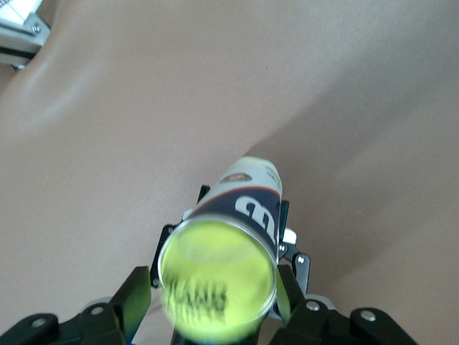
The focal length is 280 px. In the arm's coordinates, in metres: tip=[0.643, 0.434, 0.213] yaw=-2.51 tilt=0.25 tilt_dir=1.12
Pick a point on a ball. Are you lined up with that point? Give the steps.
Ball: at (219, 288)
Going straight down, the gripper lands at: (213, 274)
Error right in the picture ≈ 0.011 m
Error up in the picture ≈ 0.014 m, after correcting for the viewing angle (in raw pixels, the point is below the landing spot)
Picture right, in the arm's axes = (cos(yaw), sin(yaw)) = (cos(-2.51), sin(-2.51)) = (-0.807, -0.590)
Picture up, in the arm's axes = (-sin(yaw), cos(yaw)) = (0.590, -0.807)
Move = error right · picture right + error up · picture up = 0.011 · (-0.807, -0.590) + 0.014 · (0.590, -0.807) = (-0.001, -0.018) m
Target = tip + move = (0.643, 0.434) + (-0.001, -0.018) = (0.642, 0.416) m
Distance to move = √((-0.001)² + (-0.018)²) = 0.018 m
Lined up (within 0.02 m)? 0.018 < 0.02, so yes
